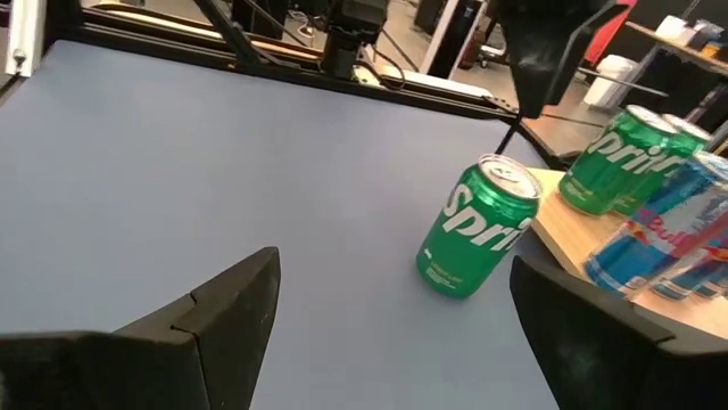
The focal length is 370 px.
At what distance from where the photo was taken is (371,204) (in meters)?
0.403

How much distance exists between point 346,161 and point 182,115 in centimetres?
19.5

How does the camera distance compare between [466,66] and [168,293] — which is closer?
[168,293]

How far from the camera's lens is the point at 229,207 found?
0.332 m

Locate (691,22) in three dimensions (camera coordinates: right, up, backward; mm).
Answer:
(3051, 1753, -3477)

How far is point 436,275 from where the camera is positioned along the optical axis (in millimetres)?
311

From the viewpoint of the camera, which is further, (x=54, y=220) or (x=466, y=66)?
(x=466, y=66)

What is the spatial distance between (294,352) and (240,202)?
15.7 cm

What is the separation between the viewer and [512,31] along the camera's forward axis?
217 millimetres

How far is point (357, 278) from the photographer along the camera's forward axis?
315 millimetres

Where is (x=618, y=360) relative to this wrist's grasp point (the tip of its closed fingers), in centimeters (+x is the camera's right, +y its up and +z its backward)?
(3.6, -1.0, 4.1)

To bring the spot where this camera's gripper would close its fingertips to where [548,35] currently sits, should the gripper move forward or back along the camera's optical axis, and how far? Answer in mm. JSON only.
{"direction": "forward", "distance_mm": 100}

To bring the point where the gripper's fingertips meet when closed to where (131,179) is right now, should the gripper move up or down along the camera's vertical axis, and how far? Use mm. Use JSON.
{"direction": "up", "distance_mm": 43}

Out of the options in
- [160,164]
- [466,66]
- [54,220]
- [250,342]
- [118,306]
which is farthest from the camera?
[466,66]

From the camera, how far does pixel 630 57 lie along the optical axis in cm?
385.7

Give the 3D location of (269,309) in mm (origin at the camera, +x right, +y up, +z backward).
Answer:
(-26, -26, -94)

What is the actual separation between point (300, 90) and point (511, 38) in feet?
1.332

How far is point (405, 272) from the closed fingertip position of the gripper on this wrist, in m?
0.236

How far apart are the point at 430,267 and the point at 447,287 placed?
0.022m

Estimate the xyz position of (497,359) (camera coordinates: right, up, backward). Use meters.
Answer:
(0.103, -0.123, -0.296)

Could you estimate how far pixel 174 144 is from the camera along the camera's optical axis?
0.377 meters

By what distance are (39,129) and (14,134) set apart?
0.73 inches

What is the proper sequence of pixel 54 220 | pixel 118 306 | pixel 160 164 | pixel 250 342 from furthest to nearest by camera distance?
pixel 160 164
pixel 54 220
pixel 118 306
pixel 250 342

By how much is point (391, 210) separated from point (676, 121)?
12.94 inches

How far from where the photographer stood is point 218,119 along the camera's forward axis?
0.438 m

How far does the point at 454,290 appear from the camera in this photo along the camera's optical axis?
1.025 feet
